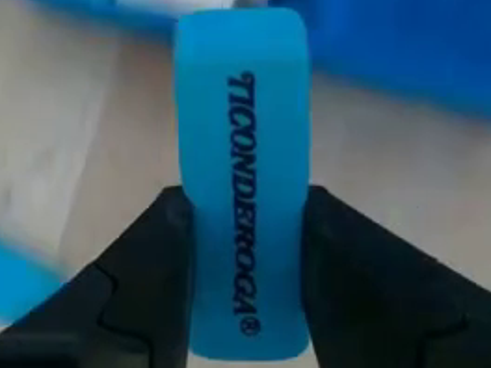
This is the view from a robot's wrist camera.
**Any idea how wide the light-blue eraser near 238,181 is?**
Roughly 1.9 cm

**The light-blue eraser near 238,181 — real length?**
Roughly 6.0 cm

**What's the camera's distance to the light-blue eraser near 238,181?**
Roughly 9.2 cm

